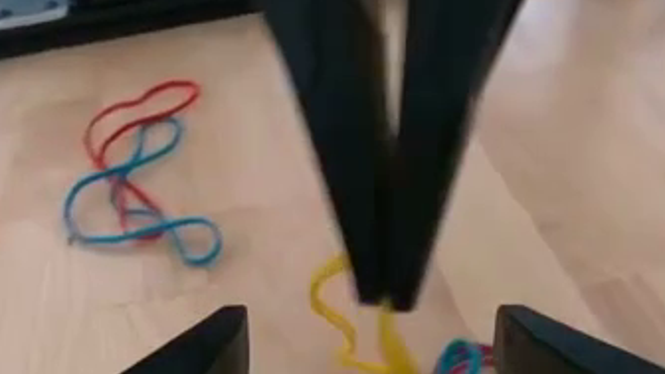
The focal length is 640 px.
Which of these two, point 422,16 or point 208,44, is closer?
point 422,16

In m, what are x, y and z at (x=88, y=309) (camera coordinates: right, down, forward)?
(-0.100, 0.050, 0.257)

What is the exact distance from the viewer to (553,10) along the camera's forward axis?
418mm

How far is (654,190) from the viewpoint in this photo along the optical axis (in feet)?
0.94

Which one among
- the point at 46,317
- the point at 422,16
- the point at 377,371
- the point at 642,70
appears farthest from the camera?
the point at 642,70

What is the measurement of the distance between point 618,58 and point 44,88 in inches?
13.26

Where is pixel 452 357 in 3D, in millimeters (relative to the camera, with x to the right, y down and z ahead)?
(43, 62, 229)

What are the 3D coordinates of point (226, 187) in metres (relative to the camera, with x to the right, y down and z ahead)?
(-0.051, 0.000, 0.309)

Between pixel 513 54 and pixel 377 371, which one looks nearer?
pixel 377 371

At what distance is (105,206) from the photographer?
0.30 m

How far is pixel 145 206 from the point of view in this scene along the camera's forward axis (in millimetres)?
302

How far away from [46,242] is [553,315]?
22.0 cm

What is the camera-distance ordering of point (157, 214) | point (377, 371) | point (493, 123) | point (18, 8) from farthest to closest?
1. point (18, 8)
2. point (493, 123)
3. point (157, 214)
4. point (377, 371)

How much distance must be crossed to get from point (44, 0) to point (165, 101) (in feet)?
0.43

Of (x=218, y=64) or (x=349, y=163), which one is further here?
(x=218, y=64)

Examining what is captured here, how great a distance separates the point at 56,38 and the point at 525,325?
1.325ft

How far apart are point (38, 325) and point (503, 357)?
21.1 cm

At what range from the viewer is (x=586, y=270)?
25.6 cm

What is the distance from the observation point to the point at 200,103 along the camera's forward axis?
0.36m

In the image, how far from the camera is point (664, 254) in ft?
0.85

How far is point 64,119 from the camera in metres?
0.36

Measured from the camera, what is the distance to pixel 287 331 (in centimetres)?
24.2
